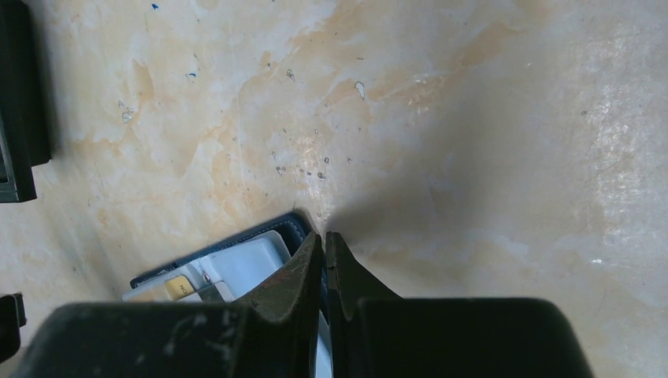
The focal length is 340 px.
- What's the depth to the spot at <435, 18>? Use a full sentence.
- The spot at <435, 18> is at a depth of 10.7 cm.
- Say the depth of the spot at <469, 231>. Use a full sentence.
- From the viewpoint of this photo, the spot at <469, 231> is 12.5 cm away.
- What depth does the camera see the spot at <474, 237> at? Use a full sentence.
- The spot at <474, 237> is at a depth of 12.4 cm.
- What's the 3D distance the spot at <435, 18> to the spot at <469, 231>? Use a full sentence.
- The straight-line distance between the spot at <435, 18> and the spot at <469, 231> is 7.4 cm.
